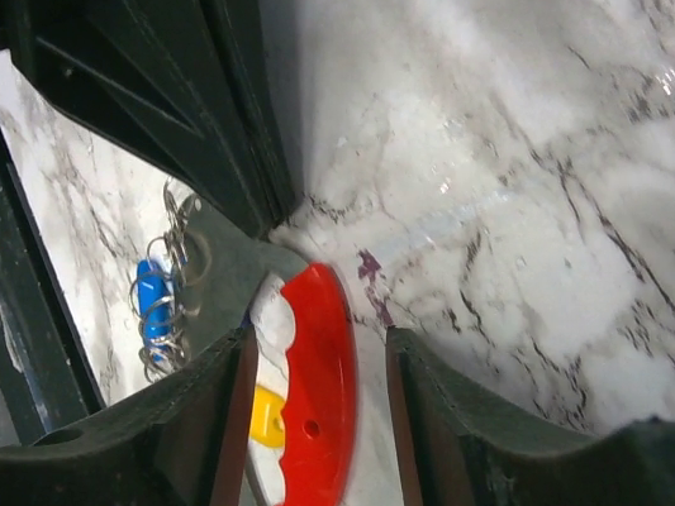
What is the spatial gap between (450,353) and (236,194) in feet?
0.259

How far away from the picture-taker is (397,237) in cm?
14.8

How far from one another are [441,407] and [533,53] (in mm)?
86

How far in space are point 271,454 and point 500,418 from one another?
14.3 cm

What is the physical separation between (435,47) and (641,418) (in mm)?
106

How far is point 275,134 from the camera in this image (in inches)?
5.83

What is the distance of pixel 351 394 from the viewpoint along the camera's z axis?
164mm

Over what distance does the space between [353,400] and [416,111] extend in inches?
3.68

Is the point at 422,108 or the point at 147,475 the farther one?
the point at 422,108

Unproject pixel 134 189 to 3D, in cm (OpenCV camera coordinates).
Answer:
(-9.3, -2.9, 22.8)

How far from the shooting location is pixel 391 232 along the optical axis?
5.85 inches

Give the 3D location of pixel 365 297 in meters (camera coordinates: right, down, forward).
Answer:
(0.009, 0.014, 0.158)

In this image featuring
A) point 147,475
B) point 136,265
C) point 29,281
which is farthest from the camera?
point 29,281

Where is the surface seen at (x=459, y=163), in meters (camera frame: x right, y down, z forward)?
(0.032, -0.024, 0.133)

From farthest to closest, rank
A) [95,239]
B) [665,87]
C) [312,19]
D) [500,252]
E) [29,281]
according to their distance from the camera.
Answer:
[29,281], [95,239], [312,19], [500,252], [665,87]

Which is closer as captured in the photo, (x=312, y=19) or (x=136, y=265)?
(x=312, y=19)

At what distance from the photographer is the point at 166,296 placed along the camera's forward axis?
224 mm

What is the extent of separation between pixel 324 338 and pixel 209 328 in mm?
62

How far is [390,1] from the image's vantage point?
0.138 m

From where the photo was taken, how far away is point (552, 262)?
122 millimetres

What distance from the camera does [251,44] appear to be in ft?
0.440

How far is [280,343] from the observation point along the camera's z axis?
0.185 metres
